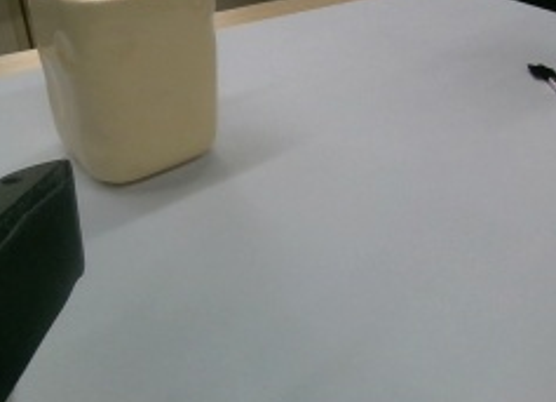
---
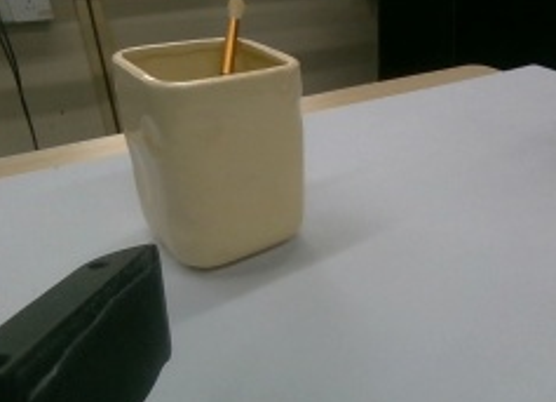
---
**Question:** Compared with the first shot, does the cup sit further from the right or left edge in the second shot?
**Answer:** left

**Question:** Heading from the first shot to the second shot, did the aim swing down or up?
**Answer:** up

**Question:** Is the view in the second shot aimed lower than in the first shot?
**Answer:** no

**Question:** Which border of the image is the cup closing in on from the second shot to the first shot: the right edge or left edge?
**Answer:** left edge

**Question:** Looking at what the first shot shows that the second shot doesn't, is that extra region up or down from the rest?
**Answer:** down

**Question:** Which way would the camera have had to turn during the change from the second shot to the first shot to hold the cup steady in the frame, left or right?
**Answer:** left

